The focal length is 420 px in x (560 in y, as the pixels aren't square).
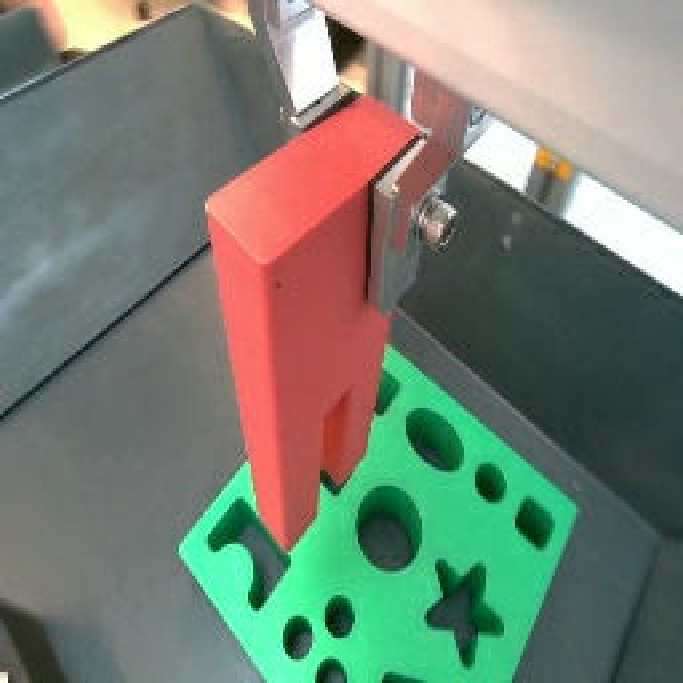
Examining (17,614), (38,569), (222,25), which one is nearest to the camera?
(17,614)

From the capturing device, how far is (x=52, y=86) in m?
0.457

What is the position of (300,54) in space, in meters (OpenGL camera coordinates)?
(-0.010, 0.061, -0.117)

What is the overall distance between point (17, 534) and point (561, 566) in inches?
19.13

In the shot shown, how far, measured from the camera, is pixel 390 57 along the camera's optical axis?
0.455 metres

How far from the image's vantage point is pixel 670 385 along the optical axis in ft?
1.063

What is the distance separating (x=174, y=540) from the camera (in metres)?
0.372

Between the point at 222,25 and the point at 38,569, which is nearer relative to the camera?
the point at 38,569

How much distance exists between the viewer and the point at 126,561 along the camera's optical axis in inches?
14.30

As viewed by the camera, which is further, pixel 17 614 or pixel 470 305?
pixel 470 305

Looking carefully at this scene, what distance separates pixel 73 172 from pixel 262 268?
0.478m

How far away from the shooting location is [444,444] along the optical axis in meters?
0.390

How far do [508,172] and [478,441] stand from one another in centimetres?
19.9

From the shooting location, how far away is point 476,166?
0.380 meters

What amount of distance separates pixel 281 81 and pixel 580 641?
1.263ft

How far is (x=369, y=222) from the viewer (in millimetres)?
121

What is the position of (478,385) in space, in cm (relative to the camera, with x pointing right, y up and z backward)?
(15.5, -3.5, -44.4)

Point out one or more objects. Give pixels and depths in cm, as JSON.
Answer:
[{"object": "bar", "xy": [294, 321], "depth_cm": 11.7}]
